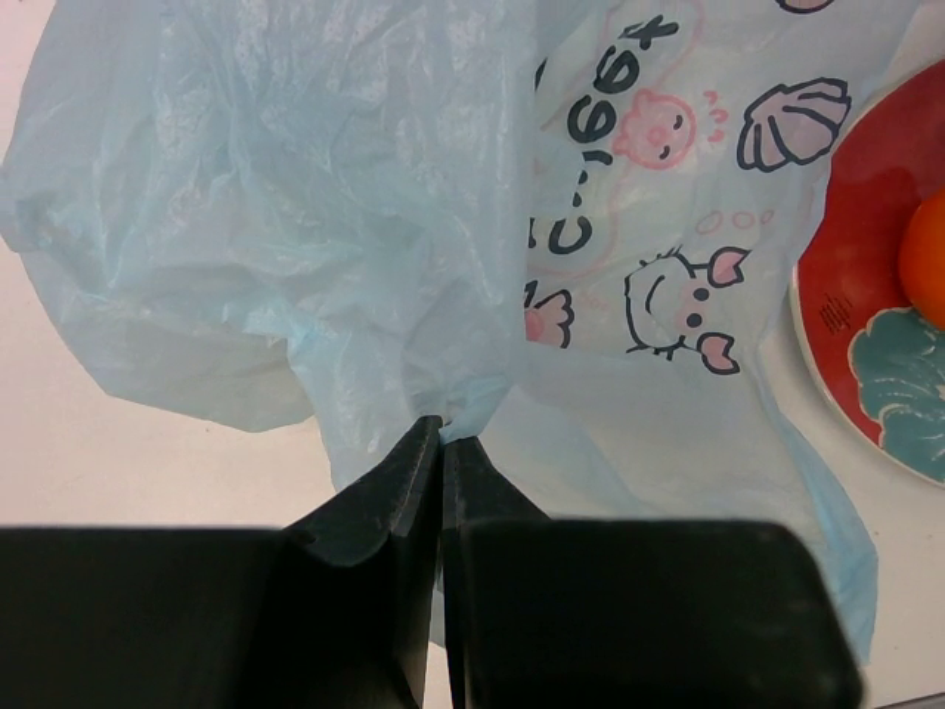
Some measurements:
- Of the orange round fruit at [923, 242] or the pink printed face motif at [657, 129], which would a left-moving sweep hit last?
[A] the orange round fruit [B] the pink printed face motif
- [B]
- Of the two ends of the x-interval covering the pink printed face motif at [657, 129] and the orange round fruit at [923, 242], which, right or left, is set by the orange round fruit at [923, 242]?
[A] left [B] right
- [B]
